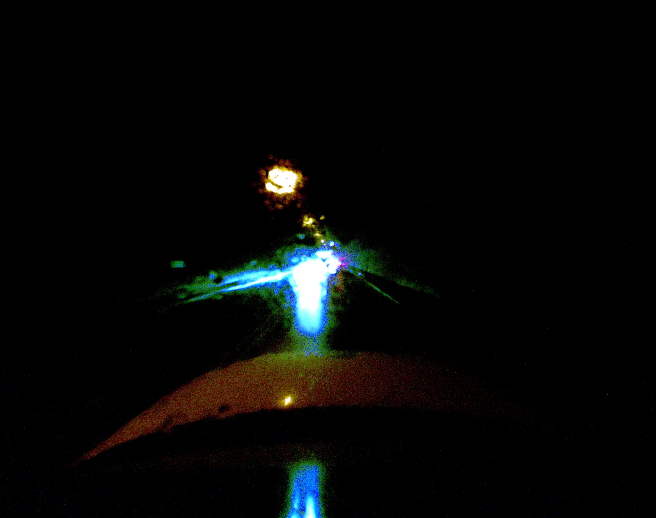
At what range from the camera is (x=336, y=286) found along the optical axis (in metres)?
28.6

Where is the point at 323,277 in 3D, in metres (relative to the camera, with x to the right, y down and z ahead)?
(-1.10, 2.26, 28.67)

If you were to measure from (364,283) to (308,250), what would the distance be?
2279 inches

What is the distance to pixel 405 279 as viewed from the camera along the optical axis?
1183cm

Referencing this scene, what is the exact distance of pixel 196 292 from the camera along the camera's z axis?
37.6 ft

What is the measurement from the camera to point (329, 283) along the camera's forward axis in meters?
28.6

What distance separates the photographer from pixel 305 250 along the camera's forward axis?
2833 inches

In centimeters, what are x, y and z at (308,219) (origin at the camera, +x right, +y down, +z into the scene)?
(-209, -324, 2142)

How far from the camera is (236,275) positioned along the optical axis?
16.4 meters

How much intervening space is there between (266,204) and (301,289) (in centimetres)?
616

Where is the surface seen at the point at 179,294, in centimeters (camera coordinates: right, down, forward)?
(-646, 156, 1038)

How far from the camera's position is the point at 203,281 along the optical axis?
41.6 feet

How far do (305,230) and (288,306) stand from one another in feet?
76.1

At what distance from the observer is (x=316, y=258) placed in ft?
110

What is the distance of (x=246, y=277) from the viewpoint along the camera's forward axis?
1853cm
